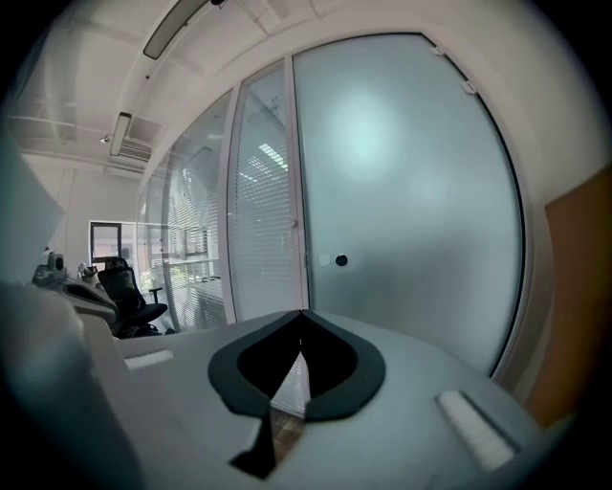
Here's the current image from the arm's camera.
Q: depth from camera for the door at pixel x=410, y=211
A. 0.235 meters
B. 0.377 meters
A: B.
Q: depth from camera for the fittings at pixel x=341, y=260
A. 1.490 meters
B. 0.461 meters
C. 0.829 meters
A: B.
Q: depth from camera for the spot at pixel x=262, y=109
A. 0.603 meters
B. 1.312 meters
C. 2.856 meters
A: A.
Q: depth from camera for the spot at pixel x=176, y=287
A. 2.573 meters
B. 0.587 meters
C. 0.960 meters
D. 1.572 meters
A: C.
Q: depth from camera for the spot at pixel x=185, y=191
A. 0.398 meters
B. 0.866 meters
A: B.
Q: depth from camera for the spot at pixel x=410, y=161
A. 0.371 meters
B. 0.593 meters
A: A.
